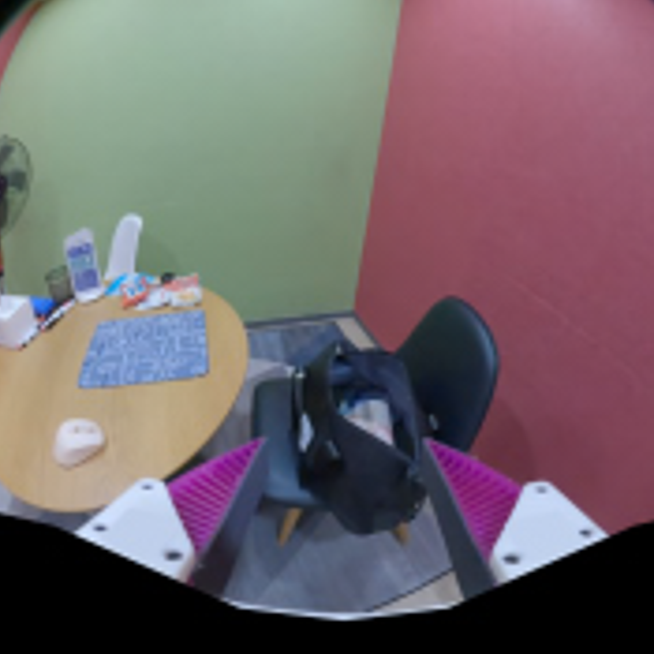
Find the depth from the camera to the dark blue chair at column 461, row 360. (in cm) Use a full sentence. The camera is 74cm from the dark blue chair at column 461, row 360.
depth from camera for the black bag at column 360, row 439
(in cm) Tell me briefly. About 52cm from the camera.
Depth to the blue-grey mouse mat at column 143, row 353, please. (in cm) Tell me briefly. Somewhere near 63cm.
